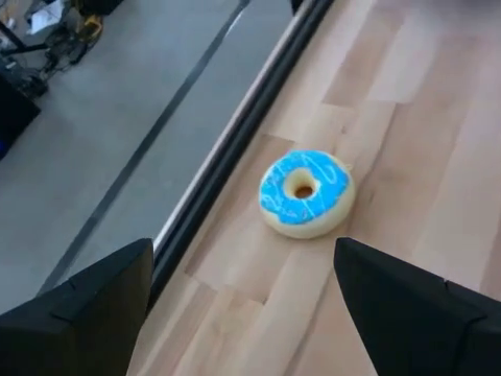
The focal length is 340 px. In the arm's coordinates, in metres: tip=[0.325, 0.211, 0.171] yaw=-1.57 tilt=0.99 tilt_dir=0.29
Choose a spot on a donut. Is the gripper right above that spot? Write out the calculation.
Donut: pixel (308, 189)
Going straight down, the gripper lands at: (326, 340)
Gap right in the picture ~ 0.006 m (measured in the arm's xy plane; from this camera angle, the point appears left of the landing spot)
Gap up in the picture ~ 0.126 m
Picture right, in the arm's axes = (cos(yaw), sin(yaw)) = (cos(-1.57), sin(-1.57)) = (0.001, -1.000)
Picture up, in the arm's axes = (-sin(yaw), cos(yaw)) = (1.000, 0.001)
Move = gap right * picture right + gap up * picture up = 0.006 * (0.001, -1.000) + 0.126 * (1.000, 0.001) = (0.126, -0.006) m
Goal = tip + move = (0.325, 0.211) + (0.126, -0.006) = (0.451, 0.205) m
Distance to move = sqrt(0.126**2 + (-0.006)**2) = 0.126 m
Lined up (within 0.02 m)? 0.126 >= 0.02, so no
